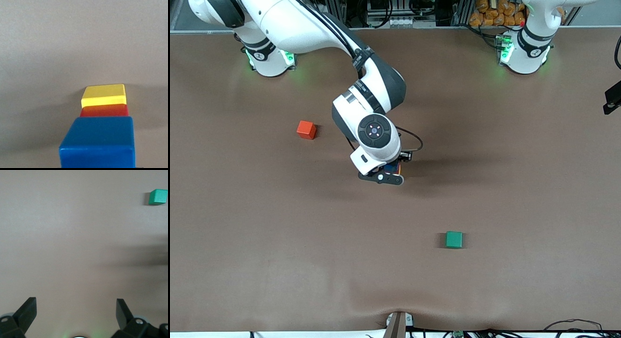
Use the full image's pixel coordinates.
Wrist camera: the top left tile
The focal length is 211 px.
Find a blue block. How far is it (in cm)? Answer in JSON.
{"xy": [97, 157], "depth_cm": 13.5}
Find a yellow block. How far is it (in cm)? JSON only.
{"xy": [103, 96], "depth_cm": 23.3}
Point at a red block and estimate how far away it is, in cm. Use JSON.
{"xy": [104, 111], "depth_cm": 21.6}
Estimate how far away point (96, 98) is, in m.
0.232
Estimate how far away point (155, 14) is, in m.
0.245
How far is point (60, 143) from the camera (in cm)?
30.6
